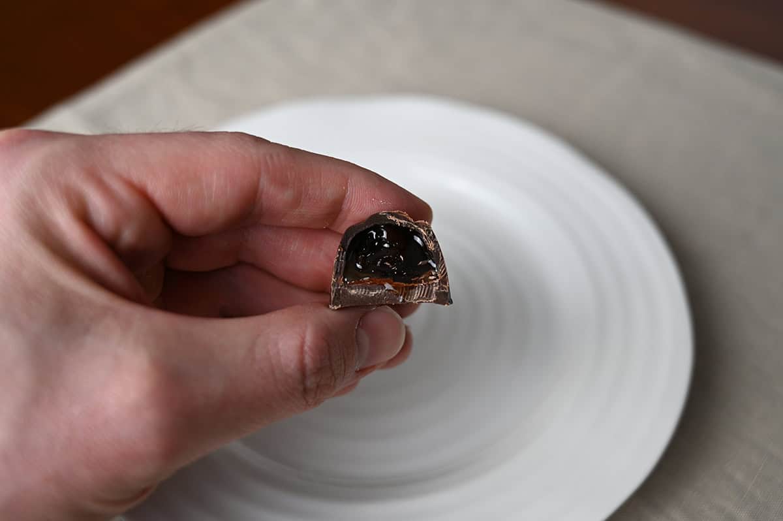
The camera's distance to the chocolate shell comes out to 216mm.
Of the two, the glossy filling at (387,256) and the point at (558,275), the one nearest the camera is the glossy filling at (387,256).
Along the camera's viewing axis, the point at (230,426) is 197mm out.
From the look of it, the point at (47,140) is 213mm from the camera.
